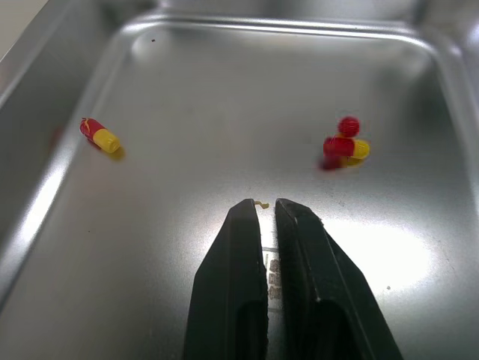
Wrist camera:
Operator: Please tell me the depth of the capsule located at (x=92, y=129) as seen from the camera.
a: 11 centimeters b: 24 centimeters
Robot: a: 11 centimeters
